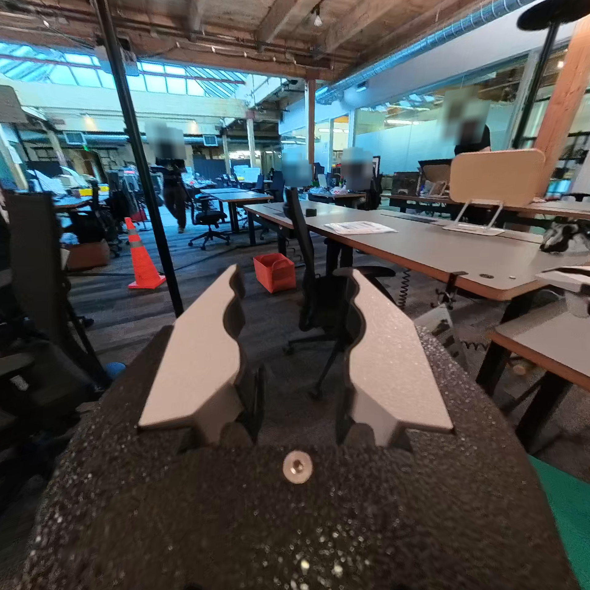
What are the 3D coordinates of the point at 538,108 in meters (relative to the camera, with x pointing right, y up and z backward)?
(3.424, 2.623, -3.484)

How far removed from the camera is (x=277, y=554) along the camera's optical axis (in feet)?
0.129

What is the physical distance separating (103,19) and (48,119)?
5.838 metres

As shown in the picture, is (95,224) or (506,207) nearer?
(506,207)

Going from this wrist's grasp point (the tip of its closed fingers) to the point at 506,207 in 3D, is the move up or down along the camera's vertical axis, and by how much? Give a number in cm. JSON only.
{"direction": "up", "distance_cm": 71.8}

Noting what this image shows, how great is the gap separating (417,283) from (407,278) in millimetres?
991

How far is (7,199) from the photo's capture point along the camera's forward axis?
0.804 metres

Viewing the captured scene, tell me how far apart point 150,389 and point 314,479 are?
0.162ft

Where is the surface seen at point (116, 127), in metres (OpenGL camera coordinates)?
(-3.588, 3.354, -4.971)

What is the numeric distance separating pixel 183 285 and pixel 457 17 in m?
4.798

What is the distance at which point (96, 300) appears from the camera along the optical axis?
2.422 m

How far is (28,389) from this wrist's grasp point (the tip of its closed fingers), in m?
1.061

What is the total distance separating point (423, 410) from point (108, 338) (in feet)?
7.471

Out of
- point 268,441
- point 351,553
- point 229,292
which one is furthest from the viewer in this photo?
point 268,441

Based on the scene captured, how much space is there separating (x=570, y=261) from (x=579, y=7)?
1.904 meters

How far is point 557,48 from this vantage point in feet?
10.273

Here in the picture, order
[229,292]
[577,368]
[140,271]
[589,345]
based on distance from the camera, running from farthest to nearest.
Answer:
1. [140,271]
2. [589,345]
3. [577,368]
4. [229,292]

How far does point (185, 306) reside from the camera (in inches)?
88.29

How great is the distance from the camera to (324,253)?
3525mm

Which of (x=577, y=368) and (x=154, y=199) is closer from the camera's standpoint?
(x=577, y=368)

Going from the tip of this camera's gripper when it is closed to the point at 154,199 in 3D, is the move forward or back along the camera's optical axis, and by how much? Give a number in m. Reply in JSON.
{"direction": "forward", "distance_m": 1.016}

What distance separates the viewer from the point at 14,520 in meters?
0.871

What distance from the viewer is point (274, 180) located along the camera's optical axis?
4.392 metres

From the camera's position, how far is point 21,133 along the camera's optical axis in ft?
14.620

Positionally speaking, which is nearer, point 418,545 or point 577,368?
point 418,545

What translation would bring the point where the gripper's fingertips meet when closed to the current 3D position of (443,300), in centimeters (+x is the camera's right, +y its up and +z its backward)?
(45.1, -3.2, -59.9)

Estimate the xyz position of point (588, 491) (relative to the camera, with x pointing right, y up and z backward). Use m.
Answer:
(0.799, -0.536, -0.674)
